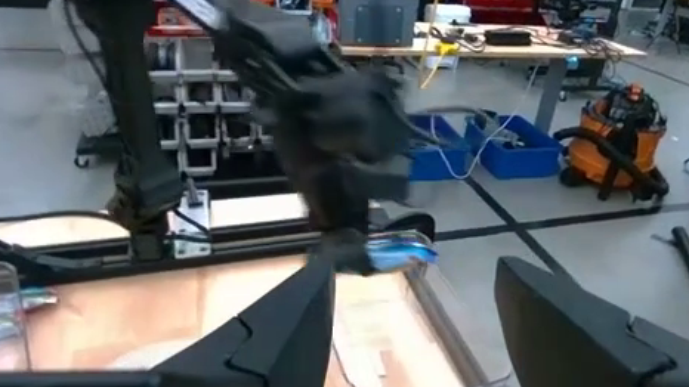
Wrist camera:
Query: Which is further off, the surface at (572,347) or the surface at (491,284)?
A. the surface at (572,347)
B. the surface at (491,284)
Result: B.
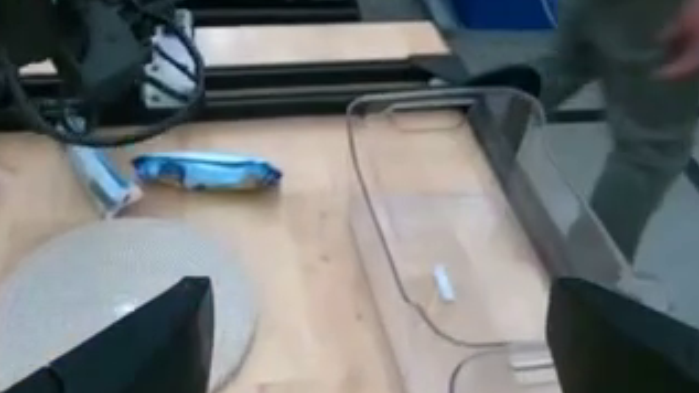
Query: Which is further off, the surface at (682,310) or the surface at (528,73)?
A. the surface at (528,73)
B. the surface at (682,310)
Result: B.
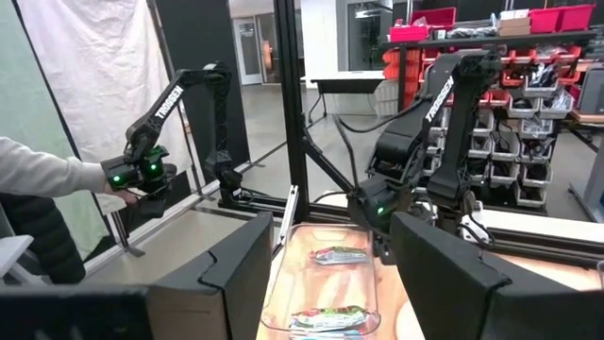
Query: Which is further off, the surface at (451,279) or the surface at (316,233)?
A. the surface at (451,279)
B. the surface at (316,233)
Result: B.
